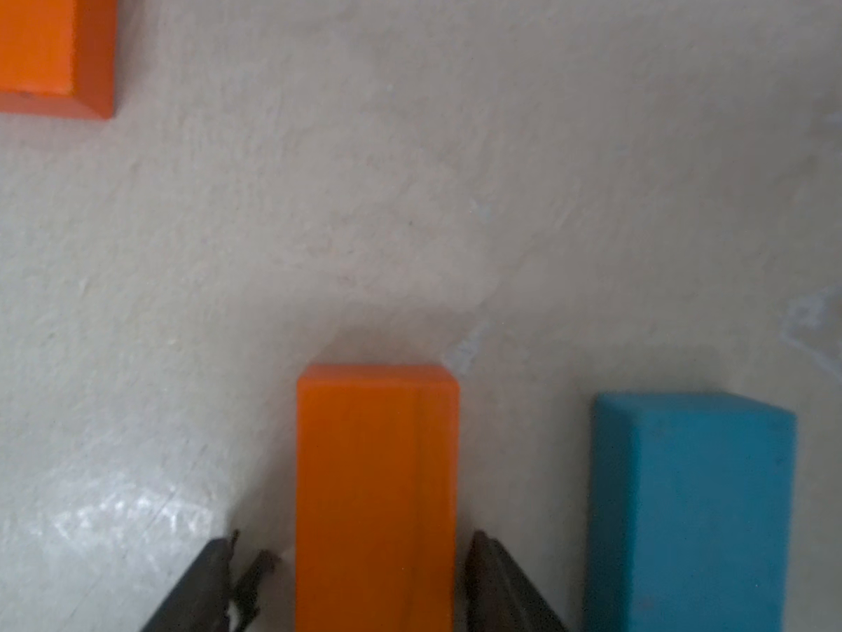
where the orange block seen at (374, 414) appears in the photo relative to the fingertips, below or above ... above
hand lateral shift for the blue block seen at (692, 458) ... 6cm to the right
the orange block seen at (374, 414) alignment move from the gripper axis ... 0cm to the right / 4cm up
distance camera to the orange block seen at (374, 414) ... 8cm
